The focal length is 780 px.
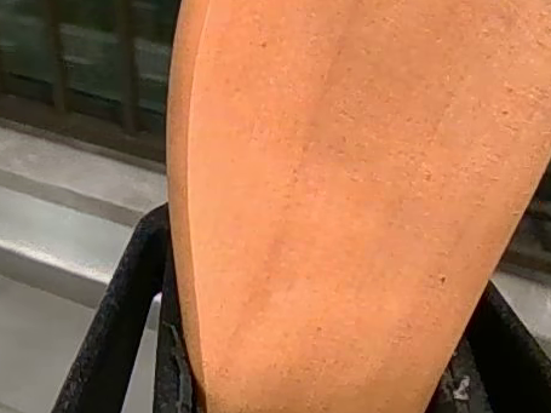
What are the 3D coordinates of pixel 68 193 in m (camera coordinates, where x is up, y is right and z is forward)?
(0.021, -0.312, 1.179)

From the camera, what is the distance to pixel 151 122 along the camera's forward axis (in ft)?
3.913

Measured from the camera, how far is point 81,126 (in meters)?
1.212

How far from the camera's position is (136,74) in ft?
3.745

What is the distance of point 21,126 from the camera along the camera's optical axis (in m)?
1.261

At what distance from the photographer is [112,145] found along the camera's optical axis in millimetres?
1201

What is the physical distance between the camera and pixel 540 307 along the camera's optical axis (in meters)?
1.021

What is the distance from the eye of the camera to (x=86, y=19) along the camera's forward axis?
3.721ft

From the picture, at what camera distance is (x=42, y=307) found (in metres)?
1.343

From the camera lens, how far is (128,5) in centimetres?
107.3
